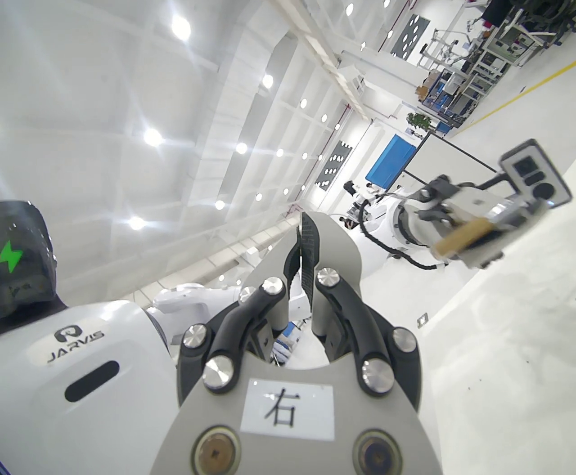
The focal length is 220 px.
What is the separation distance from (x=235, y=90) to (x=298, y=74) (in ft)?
6.412

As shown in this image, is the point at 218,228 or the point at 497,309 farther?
the point at 218,228

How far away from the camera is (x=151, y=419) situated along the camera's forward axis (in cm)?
29.9

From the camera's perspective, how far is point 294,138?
5.770 meters

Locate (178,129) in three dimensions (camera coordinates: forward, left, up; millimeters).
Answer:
(3176, 1694, 1512)

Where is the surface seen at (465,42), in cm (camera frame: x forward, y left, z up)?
(441.2, -401.2, 424.9)

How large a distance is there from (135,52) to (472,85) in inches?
257.18

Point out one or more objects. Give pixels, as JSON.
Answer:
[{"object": "lock", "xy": [458, 239]}]

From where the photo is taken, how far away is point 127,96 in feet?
7.912

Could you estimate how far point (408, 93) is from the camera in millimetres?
5003

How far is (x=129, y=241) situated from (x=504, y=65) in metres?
8.102

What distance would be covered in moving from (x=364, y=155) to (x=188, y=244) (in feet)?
18.605

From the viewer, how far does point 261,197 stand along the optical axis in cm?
601.6

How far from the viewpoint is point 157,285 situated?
449.9 cm

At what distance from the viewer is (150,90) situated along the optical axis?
8.491ft

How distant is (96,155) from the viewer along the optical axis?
249.9 centimetres

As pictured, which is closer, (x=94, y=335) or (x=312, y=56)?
(x=94, y=335)

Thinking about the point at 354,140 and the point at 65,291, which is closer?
the point at 65,291
